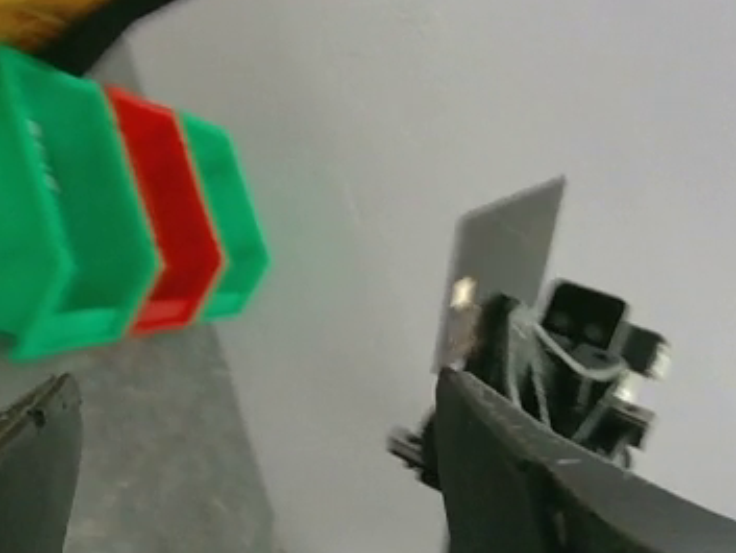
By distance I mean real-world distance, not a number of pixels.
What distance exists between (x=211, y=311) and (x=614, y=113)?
1.358ft

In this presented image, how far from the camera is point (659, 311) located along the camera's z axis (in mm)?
777

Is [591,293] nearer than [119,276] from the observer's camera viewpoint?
Yes

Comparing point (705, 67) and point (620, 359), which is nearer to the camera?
point (620, 359)

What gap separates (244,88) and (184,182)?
0.697 feet

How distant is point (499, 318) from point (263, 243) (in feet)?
1.733

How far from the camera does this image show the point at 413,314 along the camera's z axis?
82.1 cm

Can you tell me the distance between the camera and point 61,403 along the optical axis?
0.128 metres

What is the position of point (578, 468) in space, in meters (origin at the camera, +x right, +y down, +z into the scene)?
(0.025, 0.023, 0.103)

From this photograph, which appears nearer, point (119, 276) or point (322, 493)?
point (119, 276)

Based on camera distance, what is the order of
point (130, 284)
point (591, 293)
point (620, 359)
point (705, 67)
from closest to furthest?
point (620, 359), point (591, 293), point (130, 284), point (705, 67)

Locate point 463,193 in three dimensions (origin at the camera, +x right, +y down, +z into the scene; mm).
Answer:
(91, -81, 813)

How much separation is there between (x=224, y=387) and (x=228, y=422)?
0.036m

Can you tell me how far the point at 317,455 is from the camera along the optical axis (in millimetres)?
836

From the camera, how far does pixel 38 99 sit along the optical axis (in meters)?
0.526

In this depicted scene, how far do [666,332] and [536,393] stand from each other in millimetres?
483

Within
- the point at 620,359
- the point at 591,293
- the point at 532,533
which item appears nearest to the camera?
the point at 532,533

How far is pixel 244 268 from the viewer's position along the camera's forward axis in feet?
2.619

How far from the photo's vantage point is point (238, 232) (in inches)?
31.42

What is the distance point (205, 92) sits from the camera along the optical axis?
0.865 metres

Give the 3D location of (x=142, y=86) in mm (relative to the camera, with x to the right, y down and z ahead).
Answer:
(-248, -209, 878)

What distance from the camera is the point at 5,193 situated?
1.513ft

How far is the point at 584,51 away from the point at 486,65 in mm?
89
